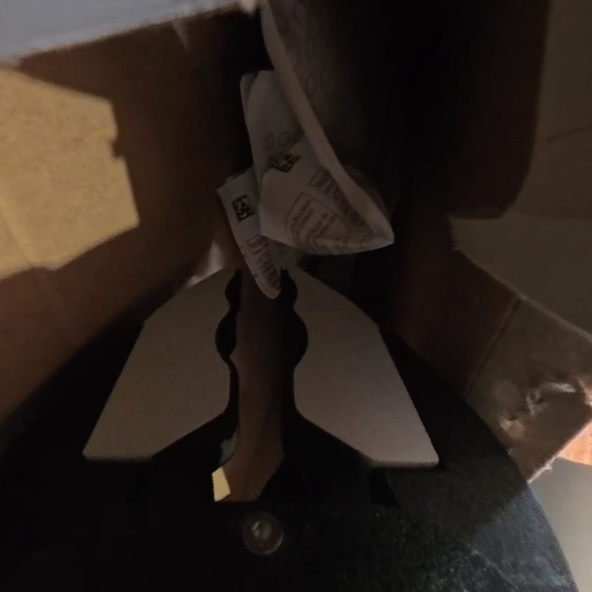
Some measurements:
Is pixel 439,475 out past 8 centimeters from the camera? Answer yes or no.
No

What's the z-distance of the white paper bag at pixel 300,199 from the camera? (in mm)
Around 131 millimeters

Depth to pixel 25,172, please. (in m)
Around 0.068 meters

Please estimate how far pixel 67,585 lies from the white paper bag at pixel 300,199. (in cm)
Around 11.9 centimeters

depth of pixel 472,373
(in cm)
Around 10.0 centimeters

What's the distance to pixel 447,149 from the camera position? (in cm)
Around 11.9 centimeters

